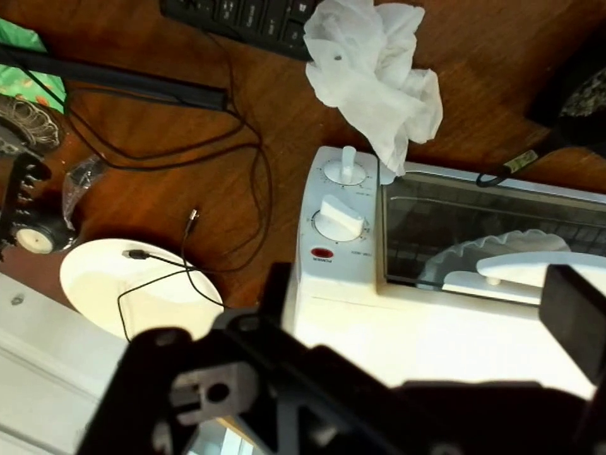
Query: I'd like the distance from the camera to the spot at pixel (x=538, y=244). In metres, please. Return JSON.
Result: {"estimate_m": 0.391}
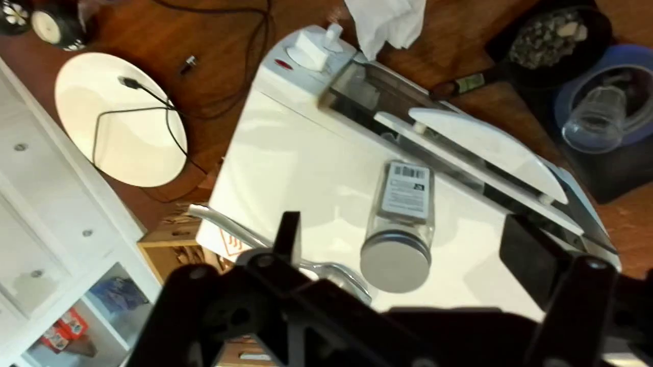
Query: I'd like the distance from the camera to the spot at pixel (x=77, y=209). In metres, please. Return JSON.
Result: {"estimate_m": 1.658}
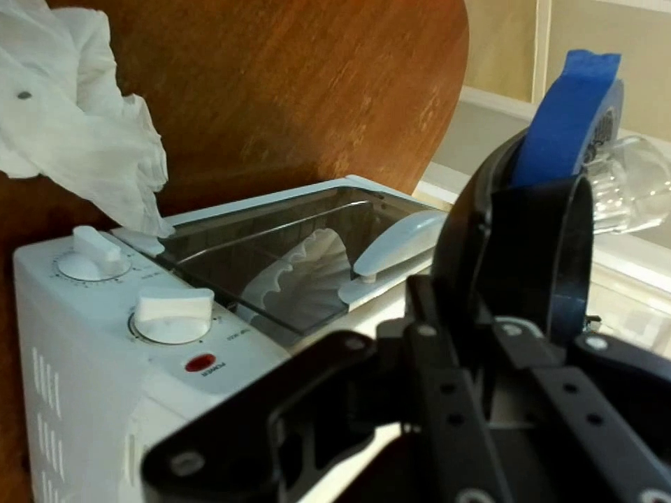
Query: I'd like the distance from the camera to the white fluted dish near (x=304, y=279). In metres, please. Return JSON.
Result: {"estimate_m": 0.347}
